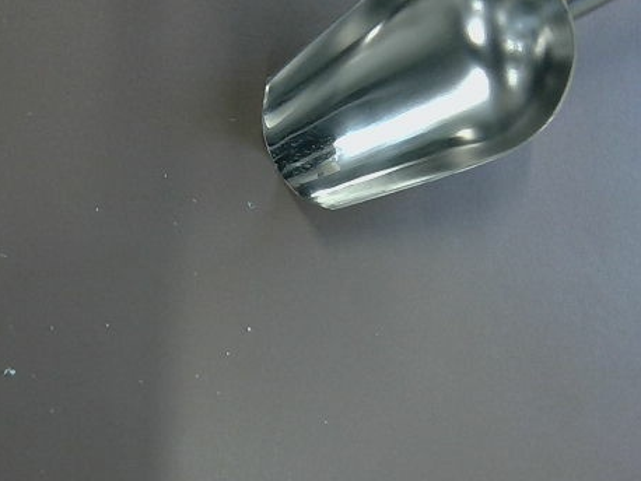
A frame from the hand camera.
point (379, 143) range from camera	0.316 m
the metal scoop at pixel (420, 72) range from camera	0.313 m
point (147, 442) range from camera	0.321 m
